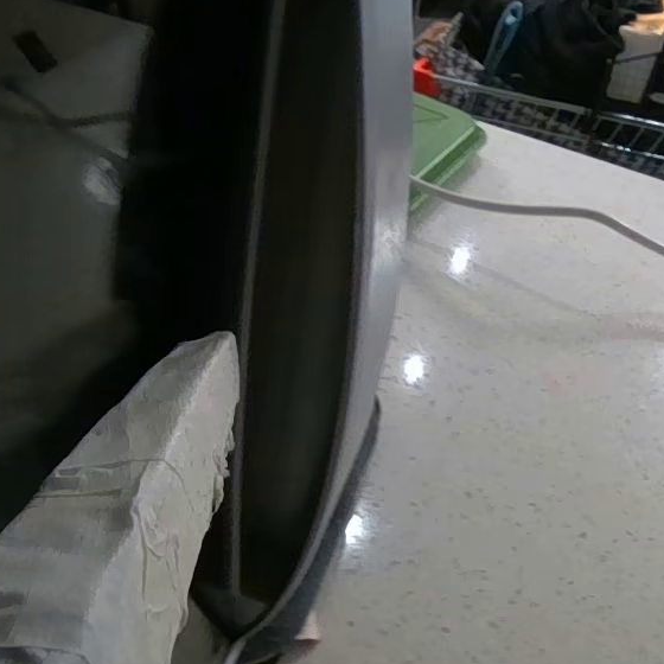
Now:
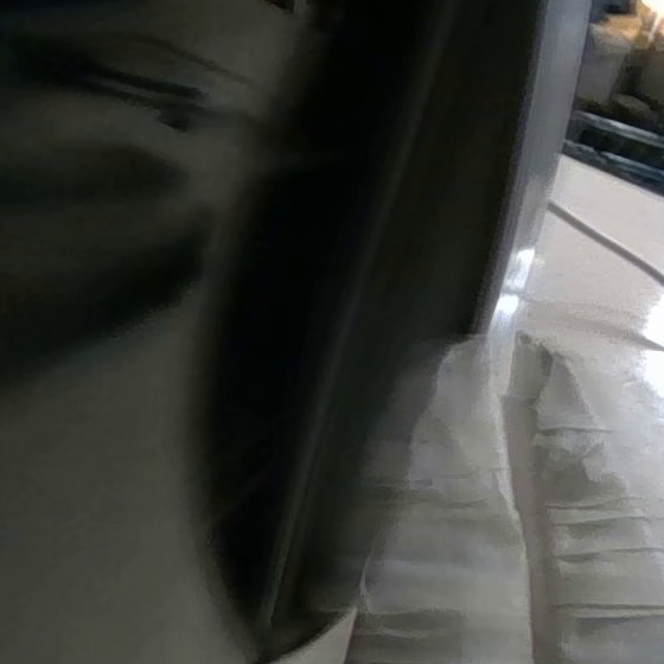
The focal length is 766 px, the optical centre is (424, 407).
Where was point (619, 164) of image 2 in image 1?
[654, 161]
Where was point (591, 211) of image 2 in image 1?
[629, 212]
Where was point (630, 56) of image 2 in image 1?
[662, 53]
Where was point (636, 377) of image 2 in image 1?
out of view
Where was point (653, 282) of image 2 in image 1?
out of view
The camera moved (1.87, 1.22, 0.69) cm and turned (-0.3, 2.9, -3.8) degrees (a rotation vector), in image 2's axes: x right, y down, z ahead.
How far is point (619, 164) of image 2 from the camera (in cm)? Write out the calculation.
Match in image 1: (654, 161)
Lens distortion: small
Corrected for the turn = (654, 161) rotated by (0.3, -2.9, 3.8) degrees = (628, 174)
Disparity in y = 174 − 164 = 10 px
Pixels from centre = 174 − 407 = -233 px
Depth = (focal length × move down − pixels from centre × move ahead) / disparity = (766 × 1.22 − (-233) × 0.69) / 10 = (934.52 − (-160.77)) / 10 = 1095.29 / 10 = 109.5 cm
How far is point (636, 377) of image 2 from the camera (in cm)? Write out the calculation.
Match in image 1: out of view, so can't triangulate
Depth ≈ 48.7 cm
